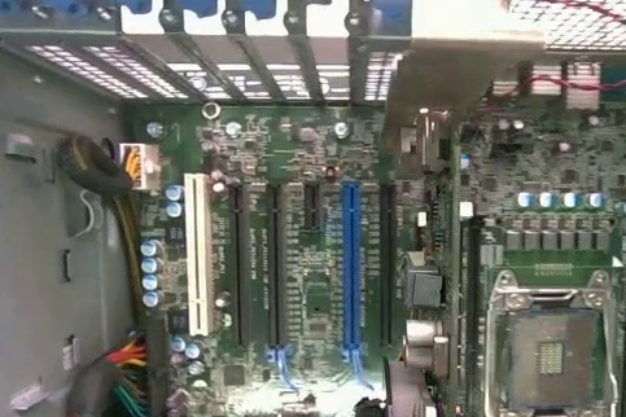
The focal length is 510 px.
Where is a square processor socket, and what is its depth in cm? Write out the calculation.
Pixel: (550, 345)
Opposite edges: (553, 311), (553, 407)
Size in the image = 407 - 311 = 96 px
True size ~ 5.7 cm
Depth = focal length * true size / size in the image = 510 * 5.7 / 96 = 30.3 cm
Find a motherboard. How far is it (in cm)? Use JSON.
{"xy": [297, 250], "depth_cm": 28.2}
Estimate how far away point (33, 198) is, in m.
0.199
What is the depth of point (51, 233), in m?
0.211
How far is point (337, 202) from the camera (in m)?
0.281
